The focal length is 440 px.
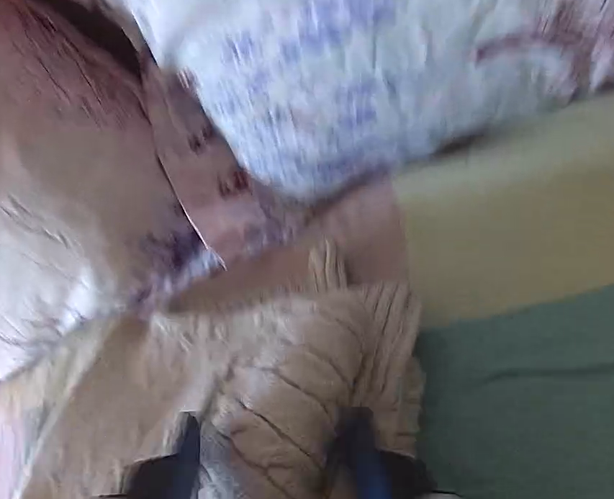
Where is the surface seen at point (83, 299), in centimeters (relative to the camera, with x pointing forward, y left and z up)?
(30.8, 17.1, -3.5)

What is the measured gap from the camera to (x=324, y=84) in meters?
0.189

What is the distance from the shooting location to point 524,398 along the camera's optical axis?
0.430 feet

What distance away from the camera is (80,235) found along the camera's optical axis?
10.44 inches

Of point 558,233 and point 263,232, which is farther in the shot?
point 263,232

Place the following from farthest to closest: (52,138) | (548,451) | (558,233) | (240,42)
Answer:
(52,138)
(240,42)
(558,233)
(548,451)

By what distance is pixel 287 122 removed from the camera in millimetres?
212

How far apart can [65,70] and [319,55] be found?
0.519 ft

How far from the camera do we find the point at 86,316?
321 mm

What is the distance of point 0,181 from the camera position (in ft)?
0.753

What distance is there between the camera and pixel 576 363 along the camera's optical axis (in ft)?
0.411

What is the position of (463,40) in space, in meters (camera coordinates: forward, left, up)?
(0.155, -0.062, 0.085)

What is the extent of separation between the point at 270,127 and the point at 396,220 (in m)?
0.078

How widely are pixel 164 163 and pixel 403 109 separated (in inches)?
6.14

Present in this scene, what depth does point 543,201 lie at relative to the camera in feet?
0.530

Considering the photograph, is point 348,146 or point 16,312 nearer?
point 348,146

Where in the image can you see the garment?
[263, 490]

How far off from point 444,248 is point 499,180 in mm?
40
